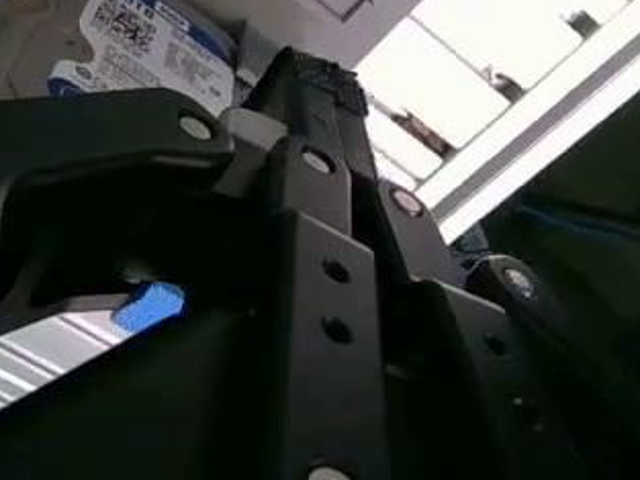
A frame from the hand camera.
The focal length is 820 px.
What depth does the camera see pixel [295, 244] at in centimeters? Round it.

9

I'd like the distance from the camera to pixel [581, 219]. Measure in centimeters. Round it.

136

Please verify whether the lens is less than 5 cm from pixel [131, 170]. Write 1 for yes and 0 for no.

0

Please estimate how far pixel [295, 244] lies from pixel [450, 139]. Measure in centimeters. Round it.

28

How far from the camera would you say pixel [279, 144] is in centimeters? Round it.

12

